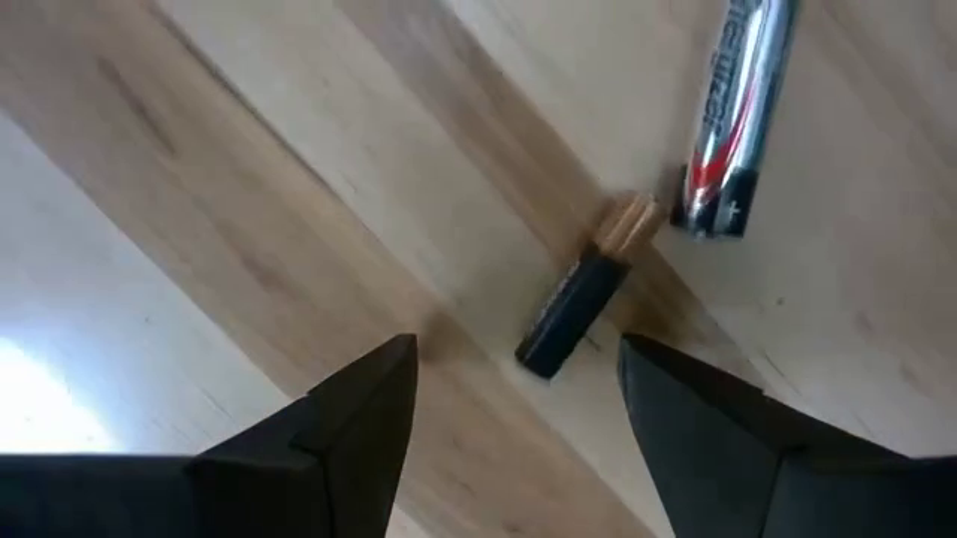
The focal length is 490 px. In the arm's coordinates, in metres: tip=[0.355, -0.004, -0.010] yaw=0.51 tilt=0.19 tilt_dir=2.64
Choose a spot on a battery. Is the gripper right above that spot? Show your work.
Battery: pixel (749, 59)
Spot straight below the gripper: (526, 357)
Gap right in the image ≈ 0.041 m
Gap up in the image ≈ 0.062 m
Image right, in the arm's axes = (cos(yaw), sin(yaw)) = (cos(0.51), sin(0.51)) = (0.873, 0.488)
Image up, in the arm's axes = (-sin(yaw), cos(yaw)) = (-0.488, 0.873)
Move = gap right × image right + gap up × image up = 0.041 × (0.873, 0.488) + 0.062 × (-0.488, 0.873) = (0.006, 0.074) m
New position = tip + move = (0.355, -0.004) + (0.006, 0.074) = (0.361, 0.070) m
Length of the move = √(0.006² + 0.074²) = 0.074 m
Lined up (within 0.02 m)? 0.074 ≥ 0.02, so no
